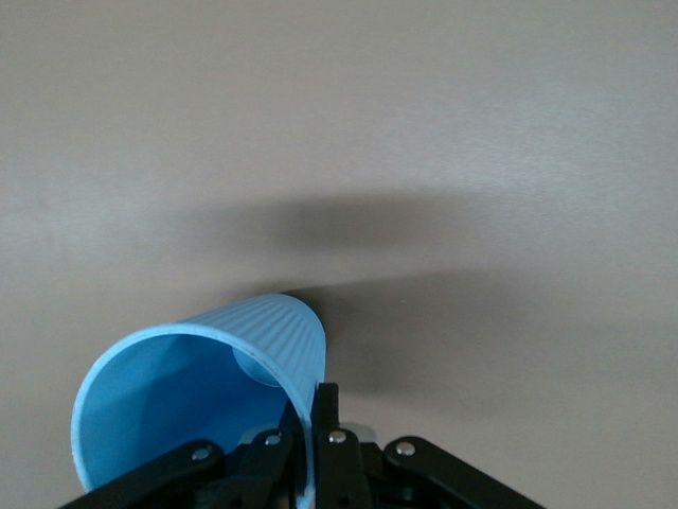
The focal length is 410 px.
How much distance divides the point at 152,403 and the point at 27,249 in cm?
18.3

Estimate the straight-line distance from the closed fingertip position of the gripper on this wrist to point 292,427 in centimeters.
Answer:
3.7

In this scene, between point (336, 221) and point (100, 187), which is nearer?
point (336, 221)

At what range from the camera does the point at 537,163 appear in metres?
0.21

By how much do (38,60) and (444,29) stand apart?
9.78 inches

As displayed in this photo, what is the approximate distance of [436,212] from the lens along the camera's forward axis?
0.22 m

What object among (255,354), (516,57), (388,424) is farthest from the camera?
(388,424)

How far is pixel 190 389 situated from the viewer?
0.640 ft

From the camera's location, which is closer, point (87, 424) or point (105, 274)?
point (87, 424)

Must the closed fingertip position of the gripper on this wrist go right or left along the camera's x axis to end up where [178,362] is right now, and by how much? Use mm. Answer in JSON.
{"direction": "left", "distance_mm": 65}

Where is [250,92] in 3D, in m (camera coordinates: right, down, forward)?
(-0.052, -0.093, 0.232)

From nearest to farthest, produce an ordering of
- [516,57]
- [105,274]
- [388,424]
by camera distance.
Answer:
[516,57] → [388,424] → [105,274]

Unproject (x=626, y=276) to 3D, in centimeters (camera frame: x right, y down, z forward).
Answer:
(14.4, 1.0, 20.5)

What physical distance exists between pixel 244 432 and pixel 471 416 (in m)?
0.12

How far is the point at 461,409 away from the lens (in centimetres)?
23.1

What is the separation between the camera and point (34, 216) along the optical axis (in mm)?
272

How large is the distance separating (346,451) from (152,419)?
0.10m

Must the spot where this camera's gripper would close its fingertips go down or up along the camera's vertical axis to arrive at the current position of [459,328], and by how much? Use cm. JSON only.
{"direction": "up", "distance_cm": 2.0}

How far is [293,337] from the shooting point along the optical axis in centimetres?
16.5

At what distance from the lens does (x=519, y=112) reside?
0.672 feet

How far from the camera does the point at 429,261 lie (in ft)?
0.73

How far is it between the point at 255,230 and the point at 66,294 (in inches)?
5.75

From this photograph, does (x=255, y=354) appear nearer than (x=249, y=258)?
Yes

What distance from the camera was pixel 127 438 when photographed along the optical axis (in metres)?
0.16

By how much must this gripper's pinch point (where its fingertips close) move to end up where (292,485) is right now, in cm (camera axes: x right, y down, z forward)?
(-0.3, 0.7, -4.5)

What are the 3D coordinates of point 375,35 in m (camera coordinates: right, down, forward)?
(0.018, -0.116, 0.214)

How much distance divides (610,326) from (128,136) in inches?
11.59
